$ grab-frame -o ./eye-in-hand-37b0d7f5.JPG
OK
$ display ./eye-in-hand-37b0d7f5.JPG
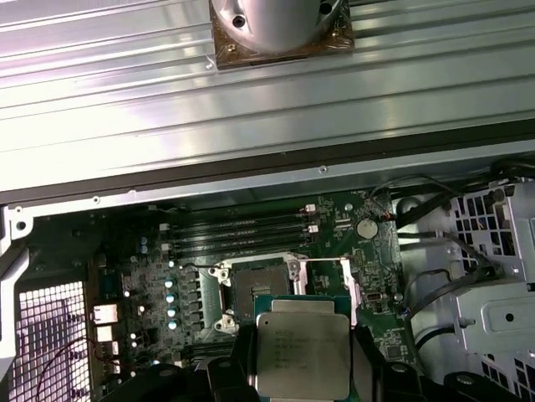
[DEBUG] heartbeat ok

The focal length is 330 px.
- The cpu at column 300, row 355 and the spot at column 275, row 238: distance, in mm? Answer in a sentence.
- The 3D distance between the cpu at column 300, row 355 and the spot at column 275, row 238 comes to 197 mm.
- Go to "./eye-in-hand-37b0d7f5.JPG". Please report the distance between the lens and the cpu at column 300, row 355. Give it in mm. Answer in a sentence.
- In camera coordinates, the cpu at column 300, row 355 has a depth of 143 mm.
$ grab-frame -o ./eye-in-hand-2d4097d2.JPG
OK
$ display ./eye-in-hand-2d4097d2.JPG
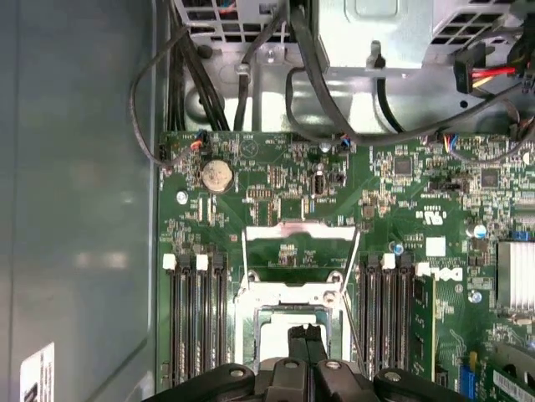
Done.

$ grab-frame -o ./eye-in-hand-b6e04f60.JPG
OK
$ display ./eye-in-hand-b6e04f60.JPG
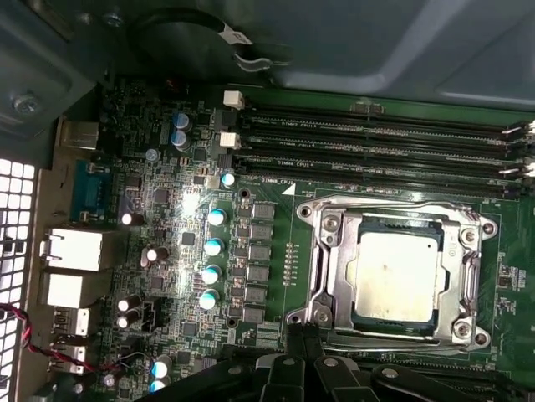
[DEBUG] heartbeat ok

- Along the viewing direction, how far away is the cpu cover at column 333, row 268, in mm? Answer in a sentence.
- The depth of the cpu cover at column 333, row 268 is 164 mm.
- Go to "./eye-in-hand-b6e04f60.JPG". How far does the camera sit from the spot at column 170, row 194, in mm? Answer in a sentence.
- In camera coordinates, the spot at column 170, row 194 has a depth of 173 mm.
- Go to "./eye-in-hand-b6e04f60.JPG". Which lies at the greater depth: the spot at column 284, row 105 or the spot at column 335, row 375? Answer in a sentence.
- As for the spot at column 284, row 105 and the spot at column 335, row 375, the farther away is the spot at column 284, row 105.
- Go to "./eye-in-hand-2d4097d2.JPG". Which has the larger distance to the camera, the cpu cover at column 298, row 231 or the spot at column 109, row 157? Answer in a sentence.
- Comparing the cpu cover at column 298, row 231 with the spot at column 109, row 157, the object at greater depth is the cpu cover at column 298, row 231.
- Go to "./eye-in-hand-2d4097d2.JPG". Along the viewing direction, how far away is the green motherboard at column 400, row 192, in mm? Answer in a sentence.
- The green motherboard at column 400, row 192 appears at a camera distance of 219 mm.
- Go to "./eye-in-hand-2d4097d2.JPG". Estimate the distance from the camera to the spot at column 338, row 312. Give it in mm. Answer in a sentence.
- The camera sees the spot at column 338, row 312 at a depth of 216 mm.
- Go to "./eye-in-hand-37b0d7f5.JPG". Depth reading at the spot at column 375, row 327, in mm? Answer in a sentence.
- The spot at column 375, row 327 lies at roughly 325 mm from the camera.
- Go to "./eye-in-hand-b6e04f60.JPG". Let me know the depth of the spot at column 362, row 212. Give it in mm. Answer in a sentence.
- The range from the camera to the spot at column 362, row 212 is 167 mm.
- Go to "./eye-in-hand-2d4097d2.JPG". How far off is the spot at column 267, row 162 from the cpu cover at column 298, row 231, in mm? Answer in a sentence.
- The distance separating the cpu cover at column 298, row 231 and the spot at column 267, row 162 is roughly 50 mm.
